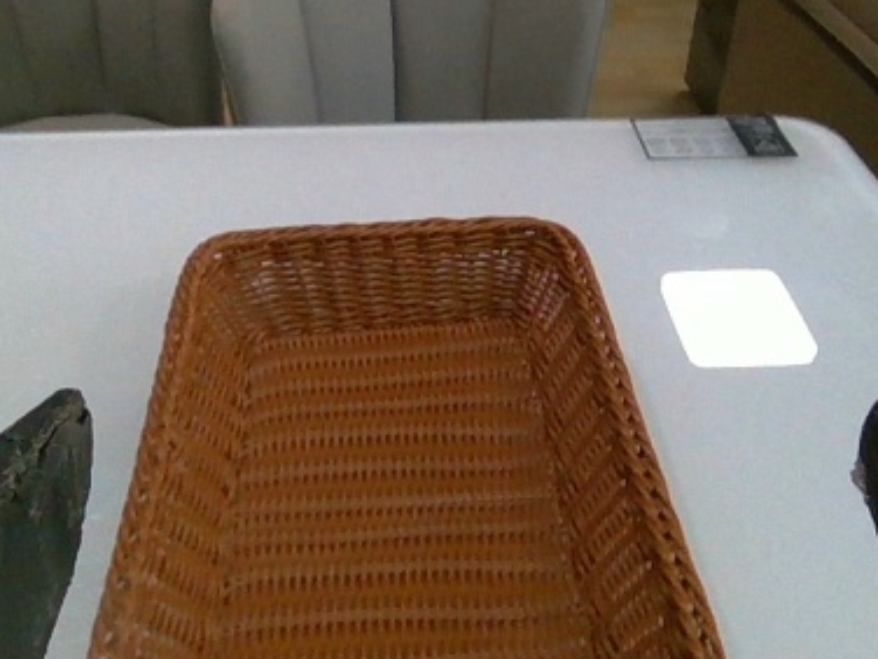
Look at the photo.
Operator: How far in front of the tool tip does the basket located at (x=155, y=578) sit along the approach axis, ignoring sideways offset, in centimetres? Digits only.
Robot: 18.6
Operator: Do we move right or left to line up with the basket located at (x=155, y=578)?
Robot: left
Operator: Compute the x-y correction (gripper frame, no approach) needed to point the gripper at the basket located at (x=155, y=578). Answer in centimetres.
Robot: left by 11.2, down by 26.2
